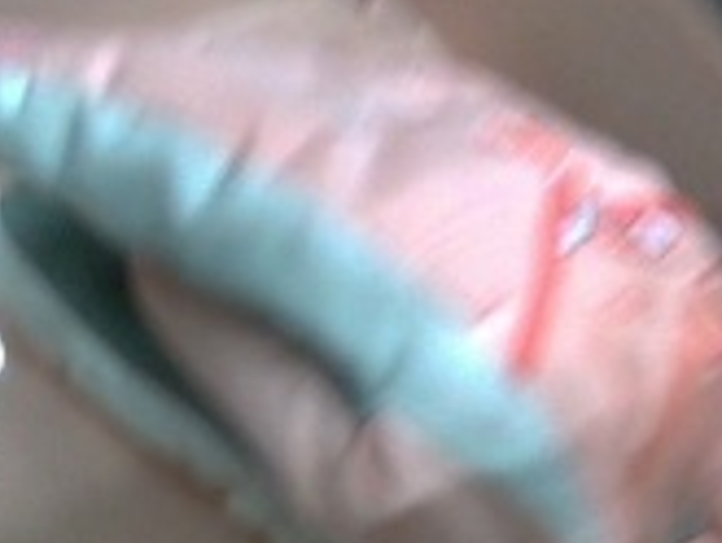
The distance from the camera to the spot at x=636, y=24 is 20.9 cm.
Of the spot at x=662, y=72 and the spot at x=527, y=203, the lower depth value goes to the spot at x=527, y=203.
From where the picture was taken, the spot at x=444, y=457 is about 11.9 cm away.
The depth of the spot at x=584, y=370 is 11.9 cm.
The range from the camera to the spot at x=662, y=24 is 20.4 cm.
